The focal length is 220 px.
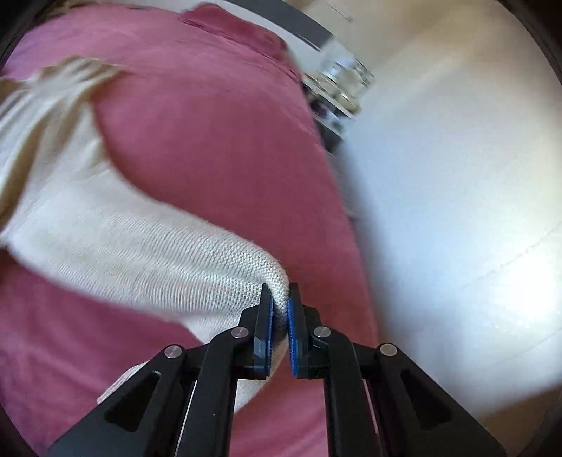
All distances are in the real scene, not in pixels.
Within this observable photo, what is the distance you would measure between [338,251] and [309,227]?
0.083 metres

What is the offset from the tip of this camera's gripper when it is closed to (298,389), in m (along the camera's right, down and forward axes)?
(0.026, 0.176, 0.121)

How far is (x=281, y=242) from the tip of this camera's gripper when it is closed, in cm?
22.7

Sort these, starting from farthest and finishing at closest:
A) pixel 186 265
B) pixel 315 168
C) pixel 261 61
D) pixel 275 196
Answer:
pixel 261 61 → pixel 315 168 → pixel 275 196 → pixel 186 265

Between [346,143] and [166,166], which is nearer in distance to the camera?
[166,166]

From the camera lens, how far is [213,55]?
22.90 inches

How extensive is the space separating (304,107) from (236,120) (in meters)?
0.500

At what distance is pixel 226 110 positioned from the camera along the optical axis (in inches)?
17.29

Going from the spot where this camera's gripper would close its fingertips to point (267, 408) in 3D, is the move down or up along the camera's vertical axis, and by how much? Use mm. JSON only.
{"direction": "down", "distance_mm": 181}

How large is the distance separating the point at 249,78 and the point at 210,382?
846 mm

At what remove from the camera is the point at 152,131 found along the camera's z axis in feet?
0.956

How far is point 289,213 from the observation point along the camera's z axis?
1.319ft

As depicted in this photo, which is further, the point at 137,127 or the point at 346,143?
the point at 346,143

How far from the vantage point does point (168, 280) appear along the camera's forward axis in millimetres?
122

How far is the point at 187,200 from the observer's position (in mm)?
279

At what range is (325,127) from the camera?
1.385 meters

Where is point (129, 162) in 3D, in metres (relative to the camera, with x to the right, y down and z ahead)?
(-0.214, -0.107, 0.245)

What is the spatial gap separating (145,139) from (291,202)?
29.2 cm

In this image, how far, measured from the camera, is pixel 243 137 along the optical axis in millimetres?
427

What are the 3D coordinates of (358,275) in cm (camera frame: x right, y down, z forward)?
(17.5, 8.5, 45.5)

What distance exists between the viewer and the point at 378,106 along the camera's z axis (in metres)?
1.219

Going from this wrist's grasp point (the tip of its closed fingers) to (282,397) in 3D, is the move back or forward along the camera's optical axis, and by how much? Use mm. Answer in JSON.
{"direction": "forward", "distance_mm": 104}

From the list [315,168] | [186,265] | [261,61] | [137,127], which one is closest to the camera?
[186,265]

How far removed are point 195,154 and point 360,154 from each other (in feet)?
4.072

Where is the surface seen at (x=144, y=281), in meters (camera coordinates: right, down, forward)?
(-0.088, 0.029, 0.121)

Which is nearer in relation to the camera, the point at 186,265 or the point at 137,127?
the point at 186,265
